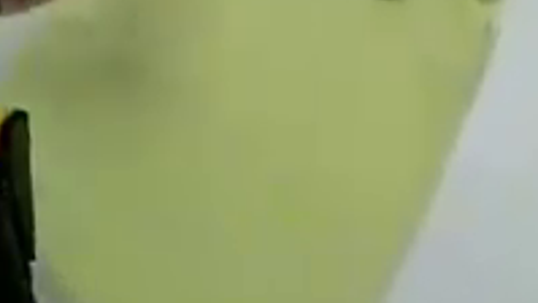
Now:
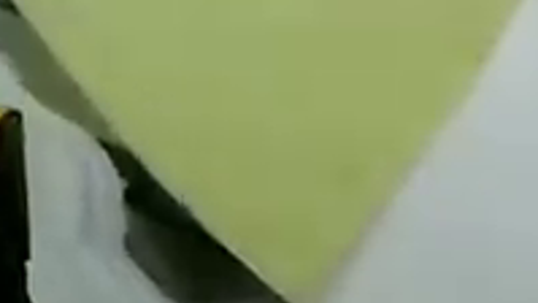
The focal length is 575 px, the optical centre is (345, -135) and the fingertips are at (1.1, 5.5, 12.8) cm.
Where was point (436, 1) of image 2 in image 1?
[365, 171]
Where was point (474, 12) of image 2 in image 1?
[409, 166]
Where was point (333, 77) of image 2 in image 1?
[275, 258]
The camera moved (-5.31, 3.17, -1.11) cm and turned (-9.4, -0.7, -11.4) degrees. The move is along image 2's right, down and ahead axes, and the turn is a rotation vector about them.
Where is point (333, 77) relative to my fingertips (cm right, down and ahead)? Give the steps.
Match in image 1: (275, 258)
Lens distortion: too large to triangulate
Estimated depth ≈ 24.2 cm
Right of the camera ≈ -0.5 cm
Down from the camera ≈ 9.3 cm
From the fingertips = (right, down, depth) - fingertips = (-0.5, 9.3, 24.2) - (1.1, 5.5, 12.8) = (-1.6, 3.8, 11.4) cm
Between the fingers? no
